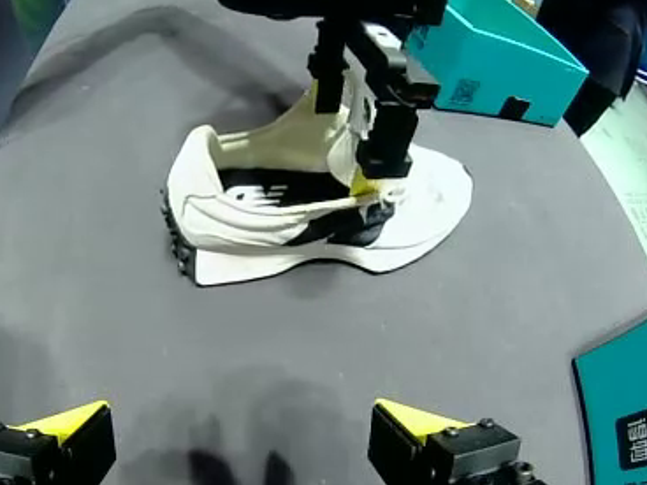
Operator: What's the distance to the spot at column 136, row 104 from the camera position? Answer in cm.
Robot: Close to 40.0 centimeters.
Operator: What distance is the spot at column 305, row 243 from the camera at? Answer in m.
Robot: I'd say 0.277 meters.
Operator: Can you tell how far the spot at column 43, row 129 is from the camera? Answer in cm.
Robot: It's 35.7 centimeters away.
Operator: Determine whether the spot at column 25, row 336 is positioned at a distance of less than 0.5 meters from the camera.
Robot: yep
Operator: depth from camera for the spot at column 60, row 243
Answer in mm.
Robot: I'd say 284 millimeters.
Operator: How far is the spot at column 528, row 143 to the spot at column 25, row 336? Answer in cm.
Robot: About 69.5 centimeters, straight-line.
